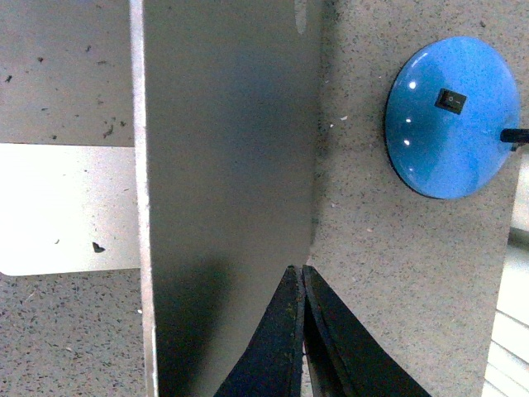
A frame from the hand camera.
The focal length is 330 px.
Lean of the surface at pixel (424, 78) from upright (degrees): 64
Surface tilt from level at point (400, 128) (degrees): 31
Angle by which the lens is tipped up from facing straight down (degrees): 20
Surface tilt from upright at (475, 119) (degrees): 90
